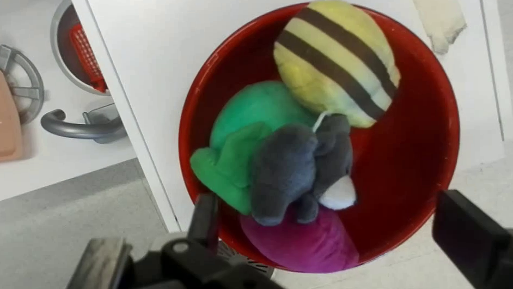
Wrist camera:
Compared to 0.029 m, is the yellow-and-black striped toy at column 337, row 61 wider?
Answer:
yes
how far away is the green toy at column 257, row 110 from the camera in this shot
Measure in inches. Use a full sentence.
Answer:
Along the camera's viewing axis, the green toy at column 257, row 110 is 8.7 in out.
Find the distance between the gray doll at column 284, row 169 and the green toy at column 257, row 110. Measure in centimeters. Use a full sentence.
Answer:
Taking depth into account, the gray doll at column 284, row 169 and the green toy at column 257, row 110 are 4.7 cm apart.
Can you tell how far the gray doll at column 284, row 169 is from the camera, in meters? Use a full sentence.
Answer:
In this image, the depth of the gray doll at column 284, row 169 is roughly 0.189 m.
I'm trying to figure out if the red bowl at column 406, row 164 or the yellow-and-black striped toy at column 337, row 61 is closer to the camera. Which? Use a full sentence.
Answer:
When the red bowl at column 406, row 164 and the yellow-and-black striped toy at column 337, row 61 are compared by distance to the camera, the closer is the yellow-and-black striped toy.
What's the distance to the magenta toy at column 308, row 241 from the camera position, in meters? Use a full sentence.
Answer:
The camera is separated from the magenta toy at column 308, row 241 by 0.217 m.
